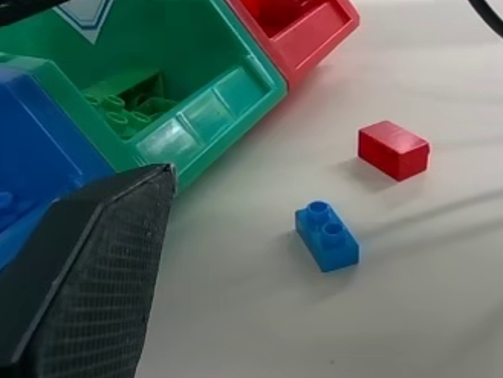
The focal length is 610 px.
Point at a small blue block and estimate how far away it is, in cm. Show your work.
Position in the image: (321, 228)
Edges: (307, 205), (345, 266)
Span in the image = √((345 − 307)² + (266 − 205)²) = 72 px
Actual span ≈ 3.0 cm
Distance from the camera = focal length × actual span ÷ span in the image = 610 × 3.0 ÷ 72 = 25.4 cm
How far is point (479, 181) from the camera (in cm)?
29.4
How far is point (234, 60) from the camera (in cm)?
31.6
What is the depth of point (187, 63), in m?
0.329
